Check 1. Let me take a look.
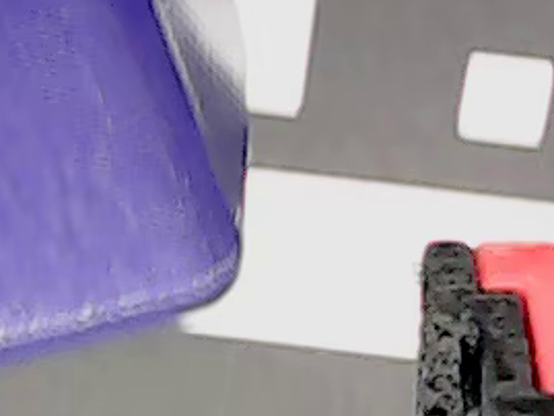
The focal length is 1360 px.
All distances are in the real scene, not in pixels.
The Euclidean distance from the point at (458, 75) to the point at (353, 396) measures 2.5 inches.
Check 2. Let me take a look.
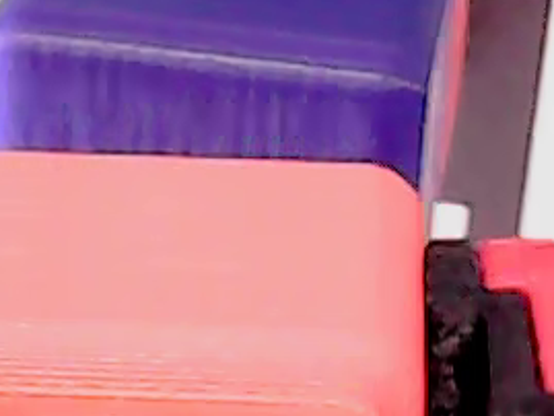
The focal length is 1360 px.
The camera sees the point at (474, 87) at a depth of 8.0 inches.
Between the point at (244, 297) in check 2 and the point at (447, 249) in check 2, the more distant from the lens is the point at (447, 249) in check 2.
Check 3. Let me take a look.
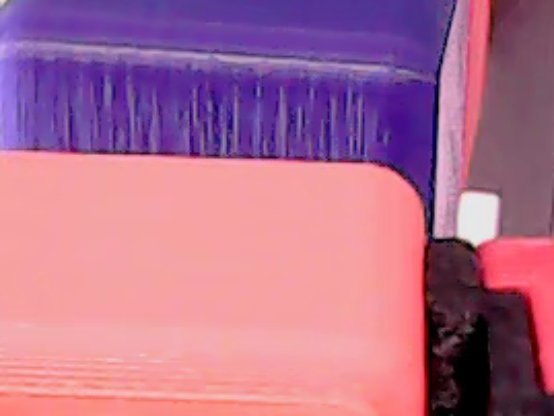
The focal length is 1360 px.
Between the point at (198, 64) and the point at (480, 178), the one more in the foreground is the point at (198, 64).
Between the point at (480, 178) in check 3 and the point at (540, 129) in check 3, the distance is 0.5 inches.
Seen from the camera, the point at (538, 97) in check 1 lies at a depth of 8.9 inches.
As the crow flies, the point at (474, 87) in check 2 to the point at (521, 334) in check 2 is 3.7 inches.
